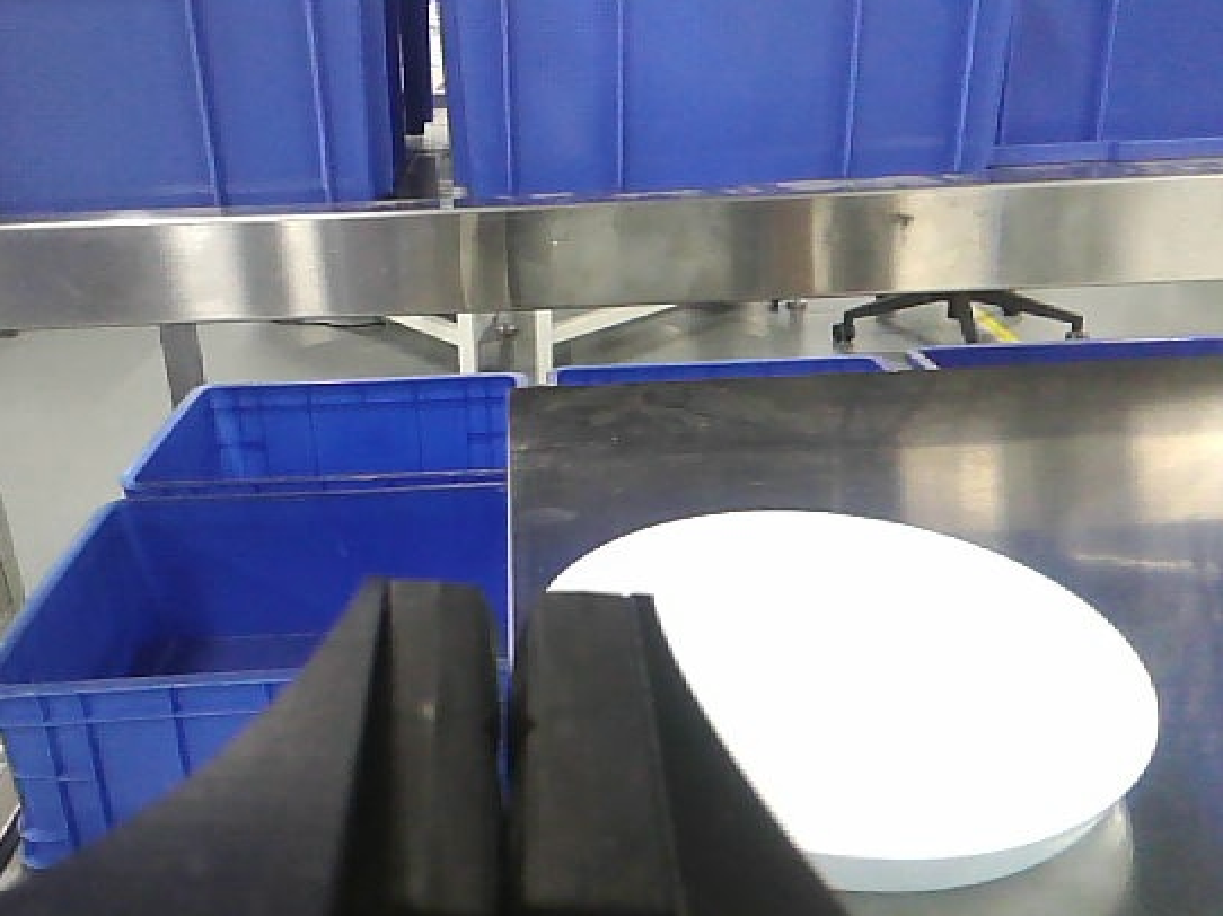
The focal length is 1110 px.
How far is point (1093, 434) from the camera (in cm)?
54.4
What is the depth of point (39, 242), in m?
0.63
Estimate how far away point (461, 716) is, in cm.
9.5
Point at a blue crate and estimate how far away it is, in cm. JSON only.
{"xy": [630, 59], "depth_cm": 65.3}
